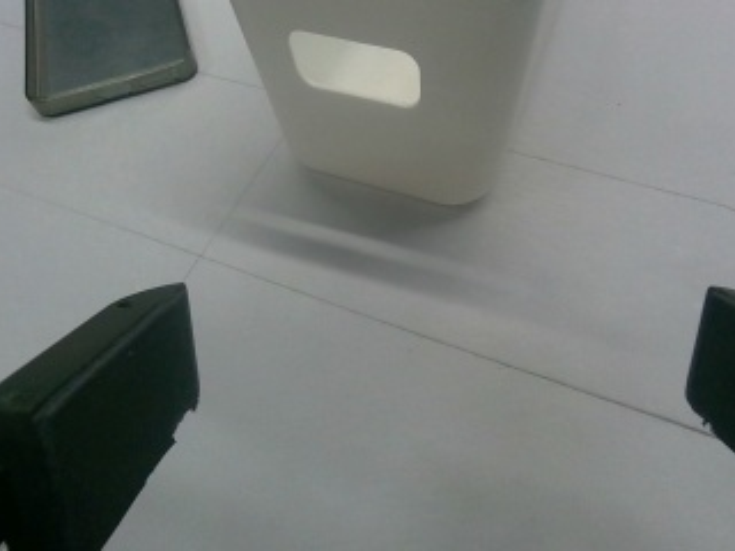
please estimate depth for the case at 104,53
Measure in meters. Number only.
0.265
please estimate depth for the point at 648,324
Measure in meters. Number only.
0.167
please estimate depth for the point at 492,402
Measure in meters. Number only.
0.159
please estimate depth for the point at 129,262
Measure in meters. Number only.
0.199
